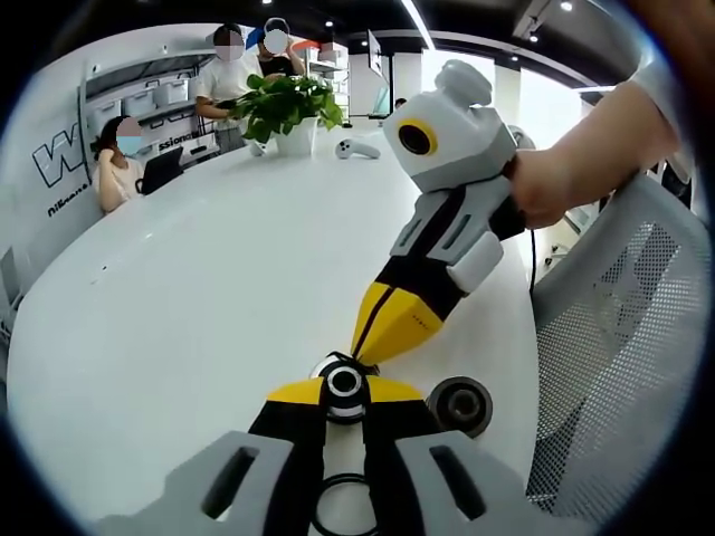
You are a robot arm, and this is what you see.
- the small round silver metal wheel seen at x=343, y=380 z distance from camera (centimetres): 13
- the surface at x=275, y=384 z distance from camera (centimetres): 14
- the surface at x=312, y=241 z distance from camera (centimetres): 27
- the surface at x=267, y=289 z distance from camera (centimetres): 21
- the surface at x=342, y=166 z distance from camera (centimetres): 55
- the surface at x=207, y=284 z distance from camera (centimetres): 22
